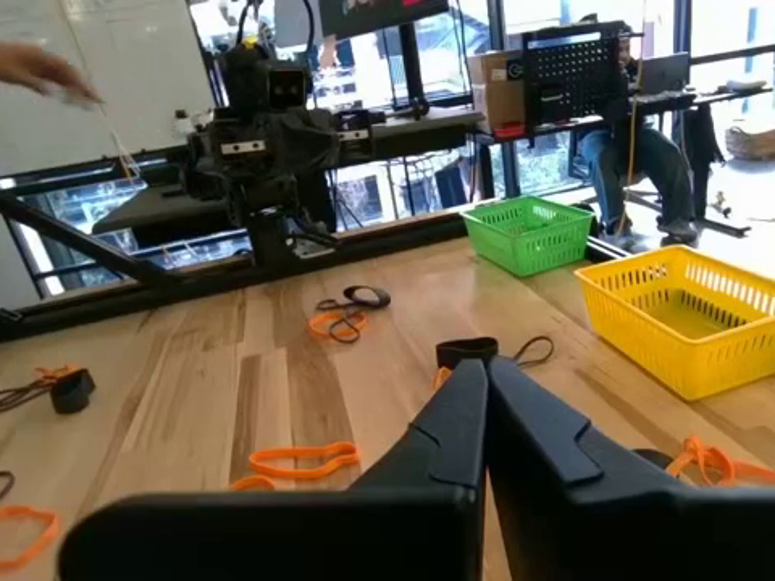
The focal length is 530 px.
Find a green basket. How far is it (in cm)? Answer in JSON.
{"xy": [535, 241], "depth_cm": 59.1}
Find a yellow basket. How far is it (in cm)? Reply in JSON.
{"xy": [707, 321], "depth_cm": 45.0}
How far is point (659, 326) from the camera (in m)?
0.36
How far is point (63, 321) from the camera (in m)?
0.67
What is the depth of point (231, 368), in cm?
50.8
